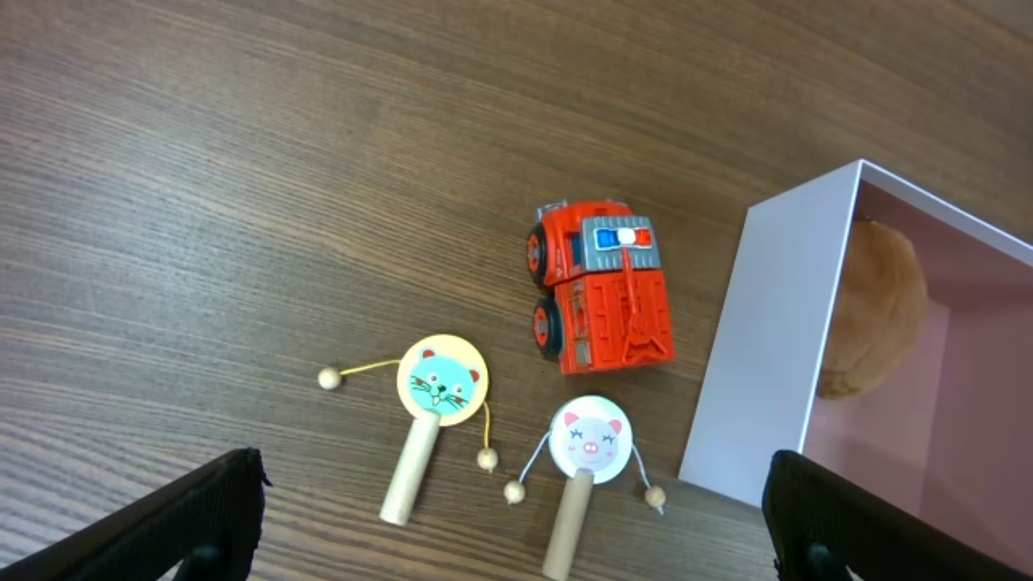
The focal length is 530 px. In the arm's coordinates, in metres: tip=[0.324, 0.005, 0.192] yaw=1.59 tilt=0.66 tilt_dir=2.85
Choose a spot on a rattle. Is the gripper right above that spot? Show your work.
Rattle: at (443, 370)
Where the gripper would land: (429, 413)
Offset right in the image ~ 0.006 m
Offset up in the image ~ 0.023 m
Image right, in the arm's axes = (cos(yaw), sin(yaw)) = (cos(1.59), sin(1.59)) = (-0.019, 1.000)
Image up, in the arm's axes = (-sin(yaw), cos(yaw)) = (-1.000, -0.019)
Move = offset right * image right + offset up * image up = 0.006 * (-0.019, 1.000) + 0.023 * (-1.000, -0.019) = (-0.023, 0.006) m
Target = tip + move = (0.324, 0.005) + (-0.023, 0.006) = (0.301, 0.011) m
Distance to move = sqrt((-0.023)**2 + 0.006**2) = 0.024 m
Lined up (within 0.02 m)? 0.024 >= 0.02, so no
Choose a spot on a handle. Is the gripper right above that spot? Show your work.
Handle: at (414, 459)
Where the gripper would land: (429, 413)
Offset right in the image ~ -0.007 m
Offset up in the image ~ -0.023 m
Image right, in the arm's axes = (cos(yaw), sin(yaw)) = (cos(1.59), sin(1.59)) = (-0.019, 1.000)
Image up, in the arm's axes = (-sin(yaw), cos(yaw)) = (-1.000, -0.019)
Move = offset right * image right + offset up * image up = -0.007 * (-0.019, 1.000) + (-0.023) * (-1.000, -0.019) = (0.023, -0.007) m
Target = tip + move = (0.324, 0.005) + (0.023, -0.007) = (0.347, -0.002) m
Distance to move = sqrt(0.023**2 + (-0.007)**2) = 0.024 m
Lined up (within 0.02 m)? 0.024 >= 0.02, so no
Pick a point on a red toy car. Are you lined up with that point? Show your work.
Red toy car: at (593, 255)
Where the gripper would land: (429, 413)
Offset right in the image ~ 0.073 m
Offset up in the image ~ 0.079 m
Image right, in the arm's axes = (cos(yaw), sin(yaw)) = (cos(1.59), sin(1.59)) = (-0.019, 1.000)
Image up, in the arm's axes = (-sin(yaw), cos(yaw)) = (-1.000, -0.019)
Move = offset right * image right + offset up * image up = 0.073 * (-0.019, 1.000) + 0.079 * (-1.000, -0.019) = (-0.080, 0.071) m
Target = tip + move = (0.324, 0.005) + (-0.080, 0.071) = (0.244, 0.076) m
Distance to move = sqrt((-0.080)**2 + 0.071**2) = 0.107 m
Lined up (within 0.02 m)? 0.107 >= 0.02, so no
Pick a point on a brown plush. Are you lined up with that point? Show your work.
Brown plush: at (880, 299)
Where the gripper would land: (429, 413)
Offset right in the image ~ 0.227 m
Offset up in the image ~ 0.062 m
Image right, in the arm's axes = (cos(yaw), sin(yaw)) = (cos(1.59), sin(1.59)) = (-0.019, 1.000)
Image up, in the arm's axes = (-sin(yaw), cos(yaw)) = (-1.000, -0.019)
Move = offset right * image right + offset up * image up = 0.227 * (-0.019, 1.000) + 0.062 * (-1.000, -0.019) = (-0.066, 0.226) m
Target = tip + move = (0.324, 0.005) + (-0.066, 0.226) = (0.258, 0.231) m
Distance to move = sqrt((-0.066)**2 + 0.226**2) = 0.235 m
Lined up (within 0.02 m)? 0.235 >= 0.02, so no
